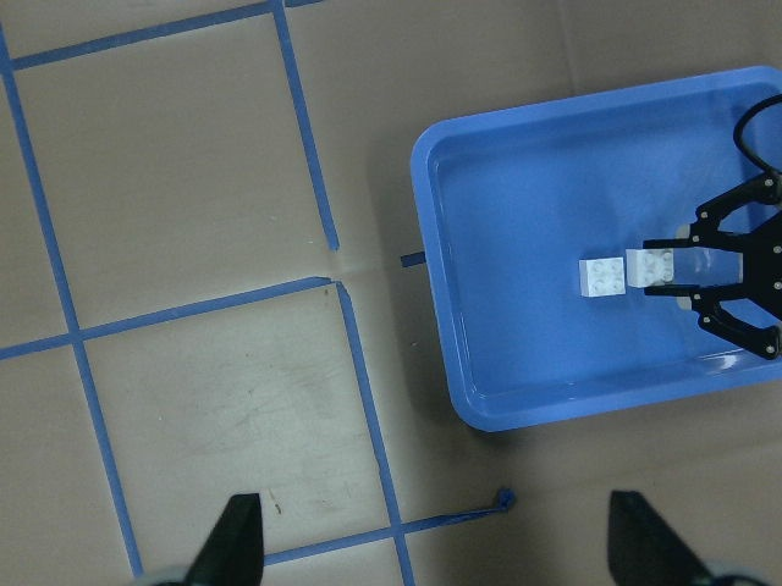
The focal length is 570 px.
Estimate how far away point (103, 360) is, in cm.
50.3
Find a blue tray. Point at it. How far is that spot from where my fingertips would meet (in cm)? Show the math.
Where the fingertips would meet: at (438, 498), depth ≈ 16.0 cm
Blue tray: at (528, 189), depth ≈ 50.0 cm
Ahead = object depth - fingertip depth = 50.0 - 16.0 = 34.0 cm
Right of the fingertips ≈ 10.6 cm
Down from the fingertips ≈ -15.1 cm
Distance = √(ahead² + right² + down²) = √(34.0² + 10.6² + (-15.1)²) = 38.7 cm
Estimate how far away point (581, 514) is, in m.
0.52
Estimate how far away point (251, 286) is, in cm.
50.2
